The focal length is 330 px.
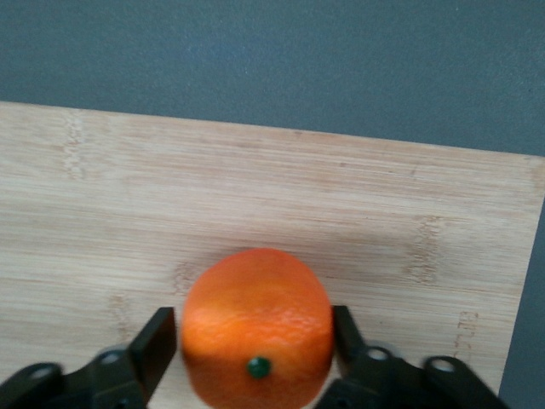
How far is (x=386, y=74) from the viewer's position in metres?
0.167

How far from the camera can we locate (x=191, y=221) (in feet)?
0.553

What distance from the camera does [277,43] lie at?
165 mm

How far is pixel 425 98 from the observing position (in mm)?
168

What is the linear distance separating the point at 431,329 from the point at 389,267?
4.3cm

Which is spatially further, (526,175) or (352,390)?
(526,175)

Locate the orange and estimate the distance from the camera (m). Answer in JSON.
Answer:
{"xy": [255, 328], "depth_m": 0.120}

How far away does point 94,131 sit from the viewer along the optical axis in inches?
6.39

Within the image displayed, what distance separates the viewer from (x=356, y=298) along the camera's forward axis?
173 millimetres

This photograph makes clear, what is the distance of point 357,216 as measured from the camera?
16.7 centimetres

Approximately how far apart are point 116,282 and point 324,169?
0.124 m

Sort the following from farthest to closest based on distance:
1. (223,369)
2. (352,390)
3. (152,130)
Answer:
(152,130)
(223,369)
(352,390)

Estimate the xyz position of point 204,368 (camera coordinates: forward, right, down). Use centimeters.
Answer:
(12.5, -2.7, 6.1)

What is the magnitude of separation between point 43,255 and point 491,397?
201 millimetres

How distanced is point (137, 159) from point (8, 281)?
0.098 meters

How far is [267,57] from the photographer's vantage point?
16.6 centimetres

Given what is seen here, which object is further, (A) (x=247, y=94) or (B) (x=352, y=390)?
(A) (x=247, y=94)

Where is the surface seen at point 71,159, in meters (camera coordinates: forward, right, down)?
(0.164, -0.102, -0.024)
